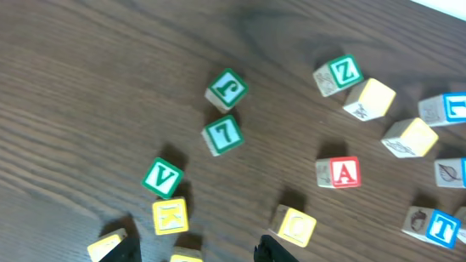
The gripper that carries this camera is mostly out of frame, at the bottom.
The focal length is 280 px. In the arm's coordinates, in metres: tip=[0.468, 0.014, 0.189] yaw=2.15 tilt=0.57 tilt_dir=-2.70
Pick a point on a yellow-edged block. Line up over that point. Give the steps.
Yellow-edged block: at (171, 219)
Spot straight below the gripper: (179, 207)
Offset right in the picture ≈ -0.008 m
Offset up in the picture ≈ -0.010 m
Picture right, in the arm's axes = (cos(yaw), sin(yaw)) = (cos(2.15), sin(2.15)) = (-0.547, 0.837)
Picture up, in the arm's axes = (-sin(yaw), cos(yaw)) = (-0.837, -0.547)
Move = offset right × picture right + offset up × picture up = -0.008 × (-0.547, 0.837) + (-0.010) × (-0.837, -0.547) = (0.013, -0.001) m
New position = tip + move = (0.468, 0.014) + (0.013, -0.001) = (0.481, 0.013) m
Length of the move = √(0.013² + (-0.001)²) = 0.013 m
Lined up to begin with (within 0.02 m)? 0.013 < 0.02, so yes
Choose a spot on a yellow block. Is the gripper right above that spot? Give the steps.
Yellow block: at (297, 228)
Spot straight below the gripper: (179, 207)
Offset right in the picture ≈ 0.113 m
Offset up in the picture ≈ -0.020 m
Picture right, in the arm's axes = (cos(yaw), sin(yaw)) = (cos(2.15), sin(2.15)) = (-0.547, 0.837)
Picture up, in the arm's axes = (-sin(yaw), cos(yaw)) = (-0.837, -0.547)
Move = offset right × picture right + offset up × picture up = 0.113 × (-0.547, 0.837) + (-0.020) × (-0.837, -0.547) = (-0.045, 0.106) m
New position = tip + move = (0.468, 0.014) + (-0.045, 0.106) = (0.423, 0.120) m
Length of the move = √((-0.045)² + 0.106²) = 0.115 m
Lined up (within 0.02 m)? 0.115 ≥ 0.02, so no
